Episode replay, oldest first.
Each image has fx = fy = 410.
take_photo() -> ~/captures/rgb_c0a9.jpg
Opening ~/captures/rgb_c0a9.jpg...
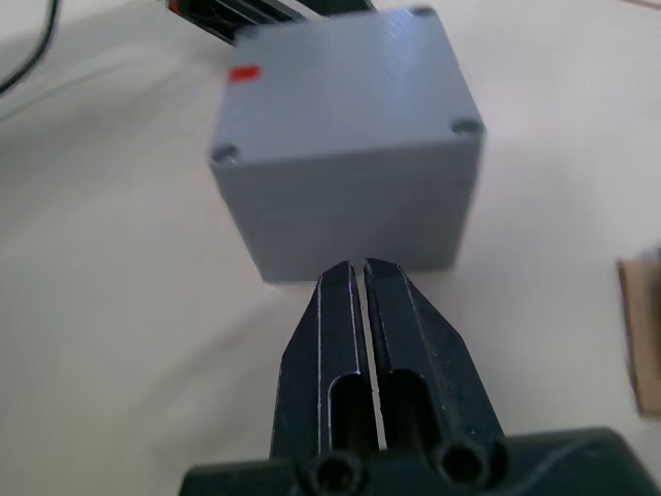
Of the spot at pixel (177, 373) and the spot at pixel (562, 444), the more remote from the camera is the spot at pixel (177, 373).
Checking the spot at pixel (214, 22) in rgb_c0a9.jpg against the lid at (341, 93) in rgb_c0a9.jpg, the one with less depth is the lid at (341, 93) in rgb_c0a9.jpg.
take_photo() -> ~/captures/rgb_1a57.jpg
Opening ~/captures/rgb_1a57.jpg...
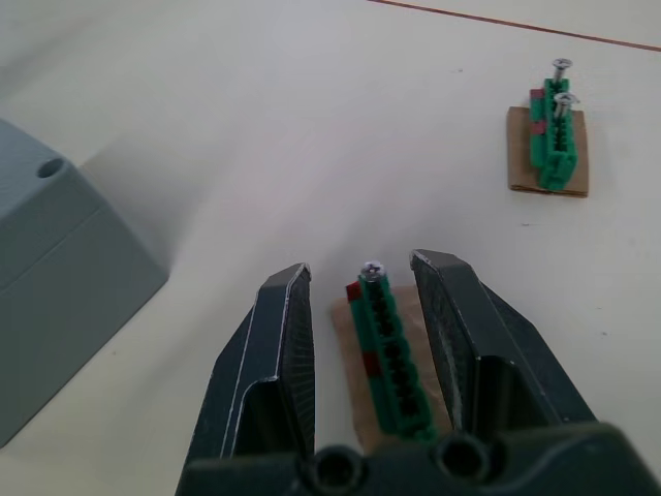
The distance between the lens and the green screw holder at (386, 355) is 0.105 m.
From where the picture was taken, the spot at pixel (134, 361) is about 0.122 m away.
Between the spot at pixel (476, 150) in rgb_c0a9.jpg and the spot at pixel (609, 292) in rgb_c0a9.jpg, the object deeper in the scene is the spot at pixel (609, 292) in rgb_c0a9.jpg.
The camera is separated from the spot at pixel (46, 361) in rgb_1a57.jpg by 0.115 m.
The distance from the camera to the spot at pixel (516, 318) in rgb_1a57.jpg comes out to 0.069 m.
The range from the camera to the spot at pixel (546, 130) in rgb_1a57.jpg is 0.141 m.
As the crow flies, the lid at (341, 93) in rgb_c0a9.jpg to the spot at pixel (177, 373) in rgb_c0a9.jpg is 0.092 m.
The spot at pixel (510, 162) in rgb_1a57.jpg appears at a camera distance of 0.152 m.
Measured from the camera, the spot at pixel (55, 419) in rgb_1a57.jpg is 0.114 m away.
